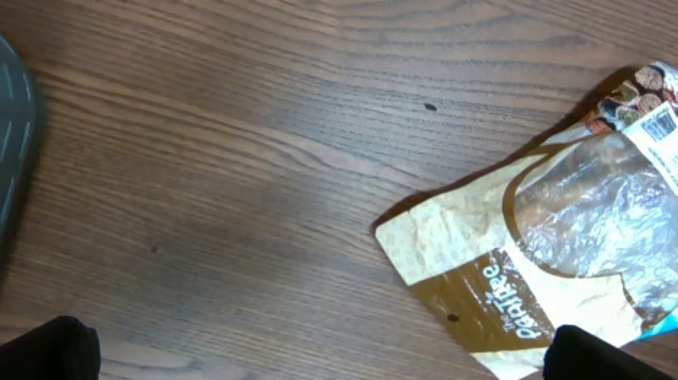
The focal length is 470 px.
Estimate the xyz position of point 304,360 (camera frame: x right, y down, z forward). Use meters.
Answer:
(-0.024, 0.118, 0.326)

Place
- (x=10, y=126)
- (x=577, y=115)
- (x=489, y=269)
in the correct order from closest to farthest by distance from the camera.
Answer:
(x=10, y=126) → (x=489, y=269) → (x=577, y=115)

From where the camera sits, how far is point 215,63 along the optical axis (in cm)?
29.8

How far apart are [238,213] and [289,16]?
13.3 centimetres

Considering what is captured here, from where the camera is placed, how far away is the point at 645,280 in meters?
0.288

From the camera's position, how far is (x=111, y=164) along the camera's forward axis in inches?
11.62

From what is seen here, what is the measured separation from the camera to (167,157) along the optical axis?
0.300 m

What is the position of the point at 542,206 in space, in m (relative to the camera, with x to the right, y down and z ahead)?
(0.123, 0.010, 0.292)

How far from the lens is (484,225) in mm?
293

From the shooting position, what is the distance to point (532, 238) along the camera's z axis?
0.289 meters

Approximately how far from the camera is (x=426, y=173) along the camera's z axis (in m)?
0.326

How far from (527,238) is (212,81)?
0.718 ft

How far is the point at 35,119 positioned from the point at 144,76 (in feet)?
0.223

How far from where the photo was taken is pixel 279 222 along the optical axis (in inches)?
12.38

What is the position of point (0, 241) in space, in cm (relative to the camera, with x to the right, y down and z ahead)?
(-20.7, 3.2, 27.8)

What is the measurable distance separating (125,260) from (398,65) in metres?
0.221

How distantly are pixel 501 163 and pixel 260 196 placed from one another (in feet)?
0.551

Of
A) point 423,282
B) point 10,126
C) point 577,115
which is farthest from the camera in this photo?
point 577,115

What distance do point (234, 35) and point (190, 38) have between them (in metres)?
0.028

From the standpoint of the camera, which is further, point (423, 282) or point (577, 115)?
point (577, 115)

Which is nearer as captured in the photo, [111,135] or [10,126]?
[10,126]

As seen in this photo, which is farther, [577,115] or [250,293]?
[577,115]

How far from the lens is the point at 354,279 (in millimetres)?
326
